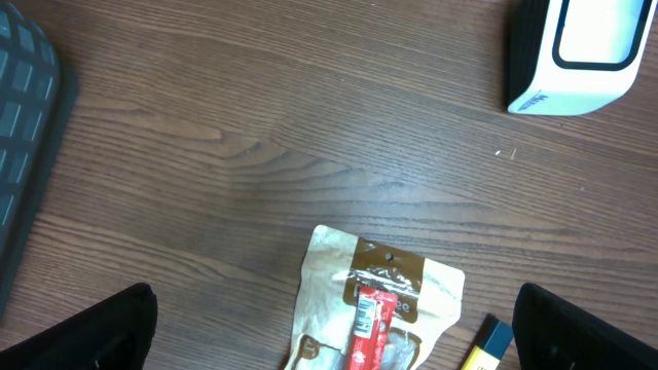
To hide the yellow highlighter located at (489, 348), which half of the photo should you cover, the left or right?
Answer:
right
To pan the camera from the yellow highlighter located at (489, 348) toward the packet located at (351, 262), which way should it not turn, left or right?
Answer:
right
